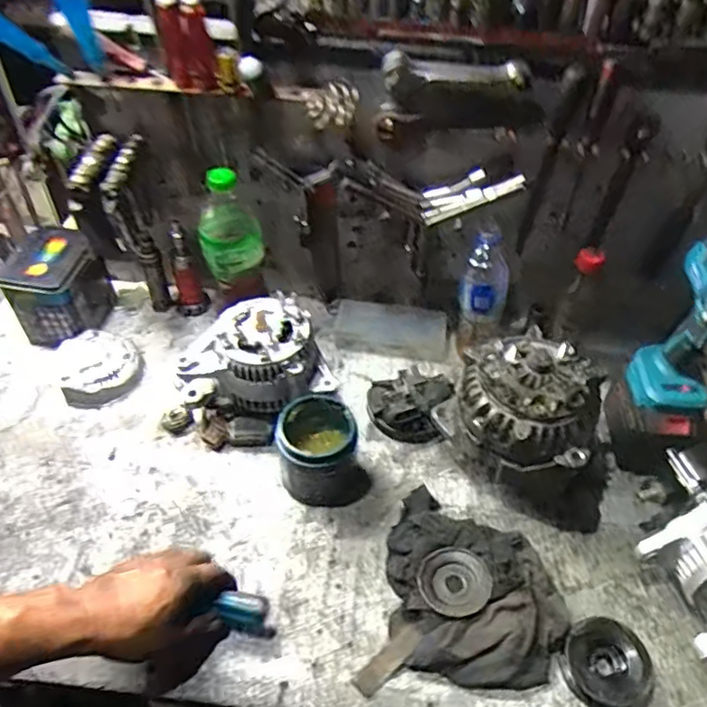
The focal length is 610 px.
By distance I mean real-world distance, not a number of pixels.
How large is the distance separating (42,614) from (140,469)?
0.270 m

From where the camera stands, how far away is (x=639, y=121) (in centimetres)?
70.2

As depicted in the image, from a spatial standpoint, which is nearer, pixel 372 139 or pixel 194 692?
pixel 194 692

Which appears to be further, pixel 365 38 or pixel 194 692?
pixel 365 38

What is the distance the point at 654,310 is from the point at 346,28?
563mm

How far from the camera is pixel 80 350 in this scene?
0.858 meters

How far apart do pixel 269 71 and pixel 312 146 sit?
10.1cm

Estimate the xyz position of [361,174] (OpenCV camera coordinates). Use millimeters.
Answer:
(9, -220, 752)

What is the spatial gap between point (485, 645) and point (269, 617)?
0.720 ft

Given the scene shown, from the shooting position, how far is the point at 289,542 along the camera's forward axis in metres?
0.700

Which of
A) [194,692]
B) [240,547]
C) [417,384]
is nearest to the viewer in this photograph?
[194,692]

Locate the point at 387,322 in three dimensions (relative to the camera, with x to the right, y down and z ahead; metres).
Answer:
(0.051, -0.047, 0.918)

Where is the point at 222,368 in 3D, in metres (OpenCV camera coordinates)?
(-0.155, 0.018, 0.731)

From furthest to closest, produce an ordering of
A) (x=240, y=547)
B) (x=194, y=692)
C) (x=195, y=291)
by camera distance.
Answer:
(x=195, y=291)
(x=240, y=547)
(x=194, y=692)

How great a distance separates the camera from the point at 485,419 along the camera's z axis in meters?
0.661

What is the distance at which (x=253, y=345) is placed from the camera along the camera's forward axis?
72.8 cm

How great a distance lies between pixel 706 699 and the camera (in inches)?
23.83

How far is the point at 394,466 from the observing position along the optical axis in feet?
2.541

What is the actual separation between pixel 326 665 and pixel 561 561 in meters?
0.285

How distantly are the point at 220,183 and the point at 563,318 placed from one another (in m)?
0.492

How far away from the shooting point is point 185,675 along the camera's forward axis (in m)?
0.597

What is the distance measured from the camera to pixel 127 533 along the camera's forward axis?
705 mm
